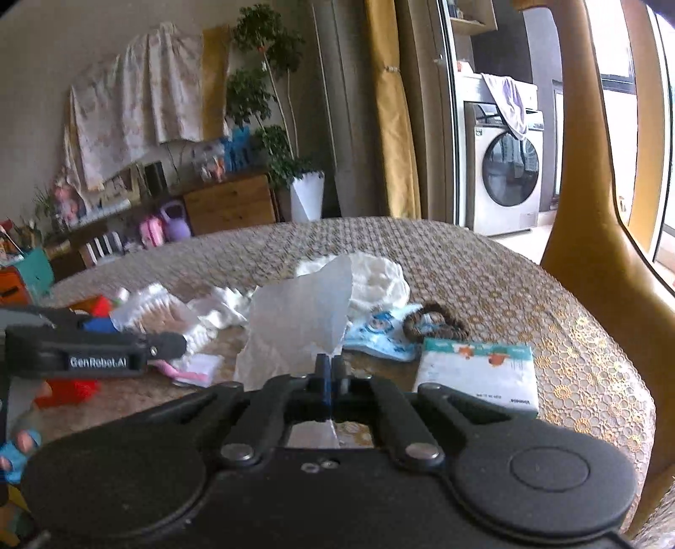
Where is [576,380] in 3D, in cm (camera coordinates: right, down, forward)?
(25.0, 9.5, 23.9)

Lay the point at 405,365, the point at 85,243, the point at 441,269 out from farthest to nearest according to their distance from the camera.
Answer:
1. the point at 85,243
2. the point at 441,269
3. the point at 405,365

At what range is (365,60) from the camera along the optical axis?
1354 millimetres

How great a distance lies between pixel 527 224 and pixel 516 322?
1.824m

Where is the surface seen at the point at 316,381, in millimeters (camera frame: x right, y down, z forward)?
(-5, 32, 103)

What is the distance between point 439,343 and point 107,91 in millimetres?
2283

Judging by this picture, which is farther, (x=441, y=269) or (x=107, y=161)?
(x=107, y=161)

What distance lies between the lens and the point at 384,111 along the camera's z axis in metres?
1.388

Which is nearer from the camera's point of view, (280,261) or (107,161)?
(280,261)

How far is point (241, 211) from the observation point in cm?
173.2

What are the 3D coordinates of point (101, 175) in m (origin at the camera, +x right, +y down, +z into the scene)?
(-1.515, -0.734, 1.561)

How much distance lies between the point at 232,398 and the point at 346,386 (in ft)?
0.127

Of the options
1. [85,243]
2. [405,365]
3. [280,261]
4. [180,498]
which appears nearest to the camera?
[180,498]

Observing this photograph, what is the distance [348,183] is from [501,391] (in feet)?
5.566

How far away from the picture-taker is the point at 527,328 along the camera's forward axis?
0.322 m

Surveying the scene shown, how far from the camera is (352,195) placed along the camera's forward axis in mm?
1797

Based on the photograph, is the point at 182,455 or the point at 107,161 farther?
the point at 107,161

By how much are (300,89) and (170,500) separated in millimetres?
1980

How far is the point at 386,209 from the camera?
165.6 cm

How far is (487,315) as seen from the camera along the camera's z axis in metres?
0.359

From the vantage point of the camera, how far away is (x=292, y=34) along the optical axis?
1.356 m

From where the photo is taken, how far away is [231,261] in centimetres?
60.4
